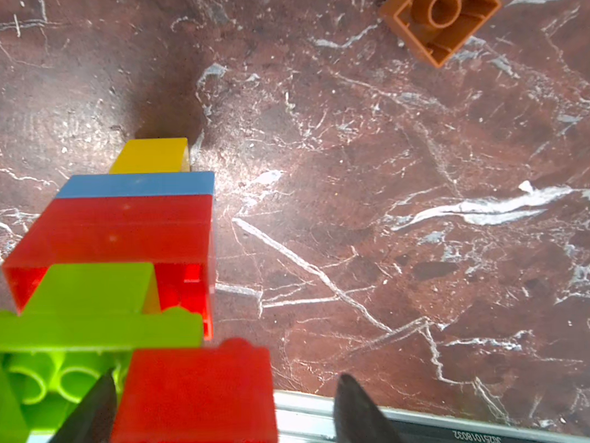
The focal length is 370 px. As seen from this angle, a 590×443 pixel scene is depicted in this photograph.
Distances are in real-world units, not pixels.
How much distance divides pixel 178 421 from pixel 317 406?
27.9 centimetres

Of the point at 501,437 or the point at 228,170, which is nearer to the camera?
the point at 228,170

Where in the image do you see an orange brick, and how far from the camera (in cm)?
[442,4], 16.5 cm

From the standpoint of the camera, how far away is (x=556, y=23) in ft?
0.649

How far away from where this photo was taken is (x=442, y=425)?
0.369m

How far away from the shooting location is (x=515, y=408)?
1.206 ft

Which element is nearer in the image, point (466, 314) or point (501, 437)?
point (466, 314)

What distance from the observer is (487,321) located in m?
0.304

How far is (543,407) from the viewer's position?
0.372 metres

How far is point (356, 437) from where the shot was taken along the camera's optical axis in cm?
8.8

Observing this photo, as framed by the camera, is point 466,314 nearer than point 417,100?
No

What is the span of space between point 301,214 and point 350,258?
0.047 m

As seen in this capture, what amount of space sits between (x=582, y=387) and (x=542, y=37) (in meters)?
0.282

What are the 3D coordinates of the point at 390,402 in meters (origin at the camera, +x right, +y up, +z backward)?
(0.073, -0.136, -0.341)

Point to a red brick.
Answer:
(195, 423)

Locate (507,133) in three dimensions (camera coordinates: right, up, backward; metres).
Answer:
(0.112, 0.046, -0.225)

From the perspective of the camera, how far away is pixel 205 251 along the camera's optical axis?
11.6 cm

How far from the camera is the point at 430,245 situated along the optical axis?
0.258 meters

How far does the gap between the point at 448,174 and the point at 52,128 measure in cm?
22.2
